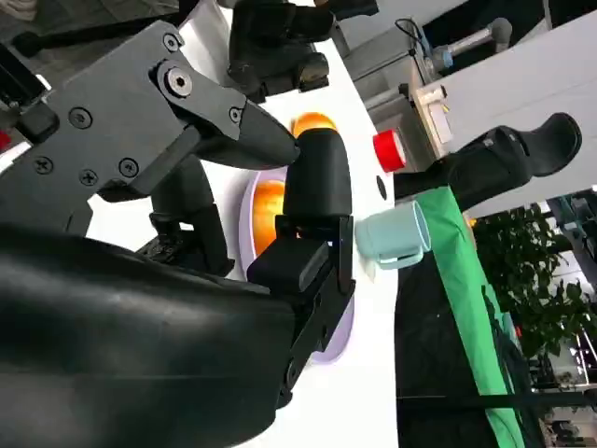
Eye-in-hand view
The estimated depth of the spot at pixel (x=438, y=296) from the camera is 95 centimetres.
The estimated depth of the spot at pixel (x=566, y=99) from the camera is 177 centimetres.
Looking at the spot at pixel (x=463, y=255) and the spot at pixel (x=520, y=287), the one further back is the spot at pixel (x=520, y=287).
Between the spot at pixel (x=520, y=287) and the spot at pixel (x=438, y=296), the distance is 341 centimetres.
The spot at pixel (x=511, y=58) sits 177 centimetres from the camera.
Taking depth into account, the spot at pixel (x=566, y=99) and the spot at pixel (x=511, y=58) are 34 centimetres apart.
